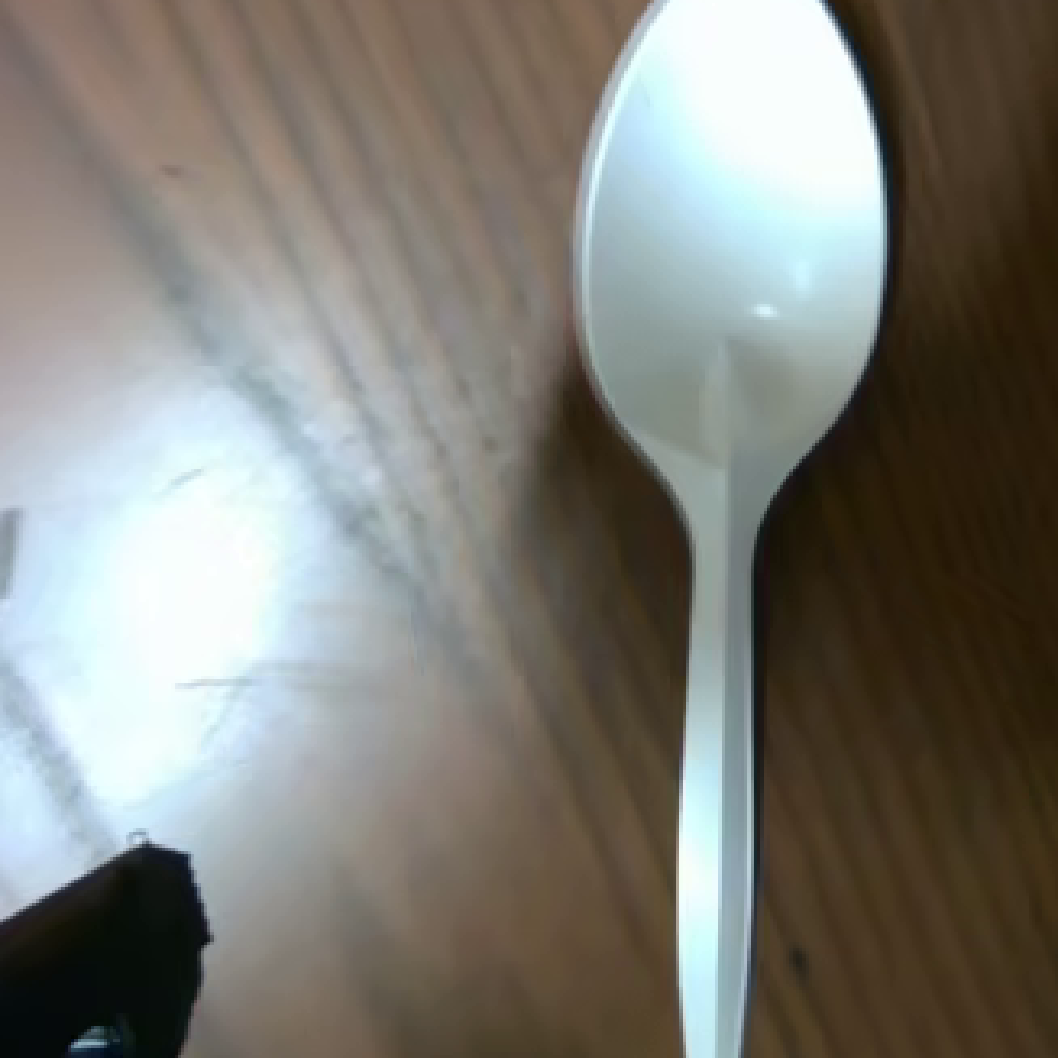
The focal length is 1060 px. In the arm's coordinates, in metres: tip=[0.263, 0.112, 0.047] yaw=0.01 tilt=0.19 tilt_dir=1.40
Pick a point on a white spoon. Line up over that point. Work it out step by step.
White spoon: at (732, 189)
Where the gripper would land: (602, 655)
Offset right in the picture ≈ 0.016 m
Offset up in the picture ≈ 0.065 m
Picture right, in the arm's axes = (cos(yaw), sin(yaw)) = (cos(0.01), sin(0.01)) = (1.000, 0.010)
Picture up, in the arm's axes = (-sin(yaw), cos(yaw)) = (-0.010, 1.000)
Move = offset right × picture right + offset up × picture up = 0.016 × (1.000, 0.010) + 0.065 × (-0.010, 1.000) = (0.015, 0.065) m
Target = tip + move = (0.263, 0.112) + (0.015, 0.065) = (0.278, 0.177) m
Distance to move = √(0.015² + 0.065²) = 0.067 m
Lined up before the move (within 0.02 m)? 0.067 ≥ 0.02, so no
